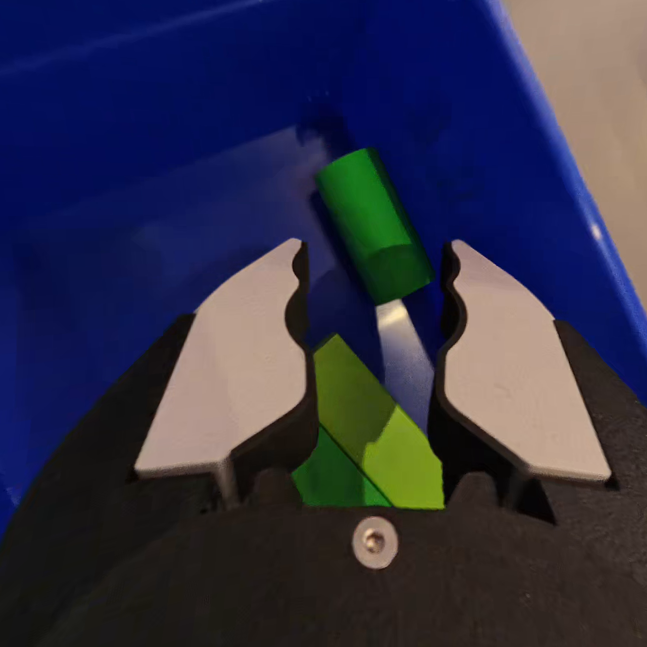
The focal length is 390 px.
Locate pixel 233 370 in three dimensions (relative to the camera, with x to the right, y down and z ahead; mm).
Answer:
(-17, 8, 83)

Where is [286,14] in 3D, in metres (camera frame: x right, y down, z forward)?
(-0.011, -0.091, 0.106)

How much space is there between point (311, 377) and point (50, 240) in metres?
0.14

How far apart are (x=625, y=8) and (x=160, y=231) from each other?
289 mm

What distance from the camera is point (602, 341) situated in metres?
0.10

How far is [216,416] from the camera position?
75 mm

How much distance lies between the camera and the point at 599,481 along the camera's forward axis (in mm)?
59

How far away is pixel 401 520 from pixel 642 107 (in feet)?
0.89

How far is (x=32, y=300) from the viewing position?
0.562 ft

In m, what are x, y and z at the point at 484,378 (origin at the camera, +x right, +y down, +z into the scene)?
(0.032, 0.010, 0.076)

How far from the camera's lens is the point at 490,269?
0.340 ft

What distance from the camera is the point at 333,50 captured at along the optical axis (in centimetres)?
12.9

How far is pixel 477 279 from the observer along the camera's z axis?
101 millimetres

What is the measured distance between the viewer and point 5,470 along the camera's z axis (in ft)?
0.58

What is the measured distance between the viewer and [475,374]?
0.251 ft
